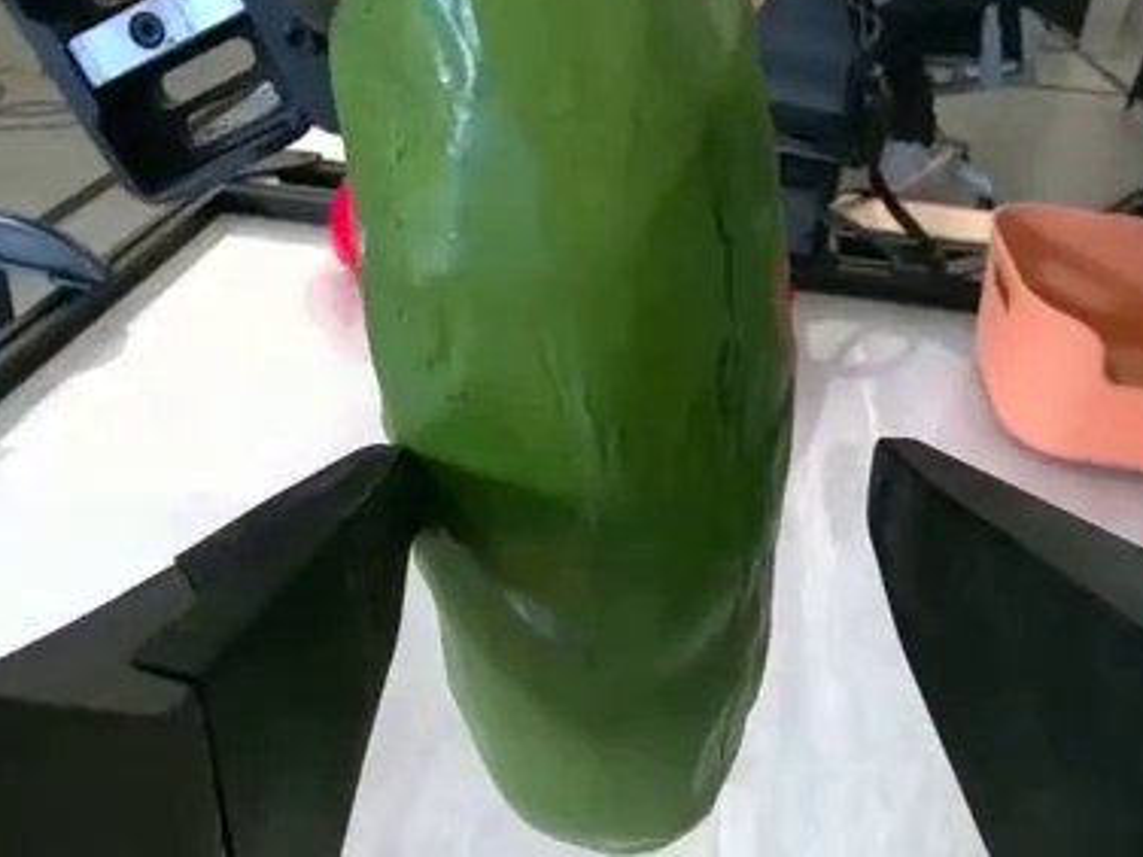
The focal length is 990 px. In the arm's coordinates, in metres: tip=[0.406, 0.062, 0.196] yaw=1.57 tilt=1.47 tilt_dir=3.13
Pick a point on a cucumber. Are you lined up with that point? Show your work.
Cucumber: at (545, 65)
Where the gripper would land if it went straight down: (653, 489)
Offset right in the picture: about -0.013 m
Offset up in the picture: about -0.006 m (measured parallel to the ground, though from here the point appears above the landing spot)
Picture right, in the arm's axes = (cos(yaw), sin(yaw)) = (cos(1.57), sin(1.57)) = (0.001, 1.000)
Picture up, in the arm's axes = (-sin(yaw), cos(yaw)) = (-1.000, 0.001)
Move = offset right * picture right + offset up * picture up = -0.013 * (0.001, 1.000) + (-0.006) * (-1.000, 0.001) = (0.006, -0.013) m
Target = tip + move = (0.406, 0.062) + (0.006, -0.013) = (0.412, 0.049) m
Distance to move = sqrt(0.006^2 + (-0.013)^2) = 0.014 m
Lined up (within 0.02 m)? 0.014 < 0.02, so yes
